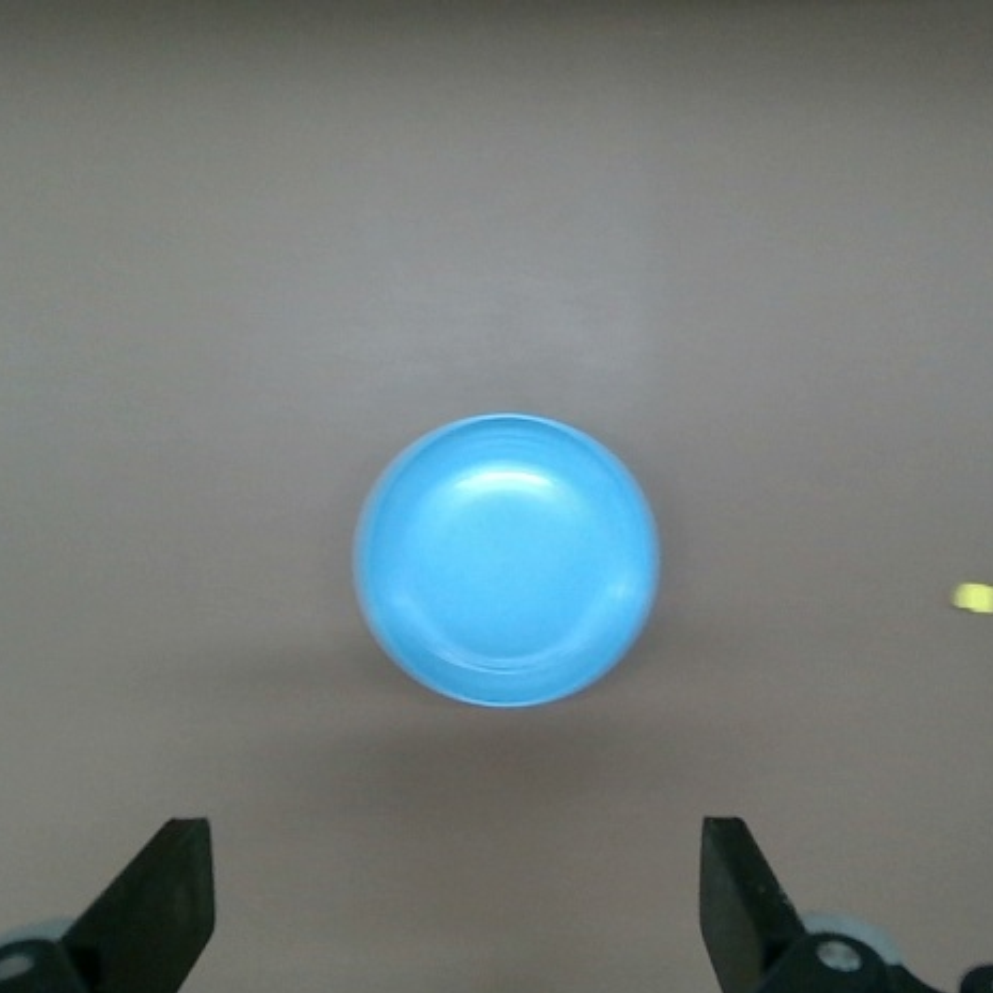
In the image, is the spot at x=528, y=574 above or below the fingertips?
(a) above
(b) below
(a)

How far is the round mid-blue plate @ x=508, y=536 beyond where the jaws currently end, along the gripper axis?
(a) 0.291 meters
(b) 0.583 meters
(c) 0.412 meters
(c)

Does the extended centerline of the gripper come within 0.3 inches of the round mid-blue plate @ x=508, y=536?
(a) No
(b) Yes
(a)

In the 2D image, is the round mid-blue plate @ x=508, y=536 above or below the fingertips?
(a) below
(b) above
(b)

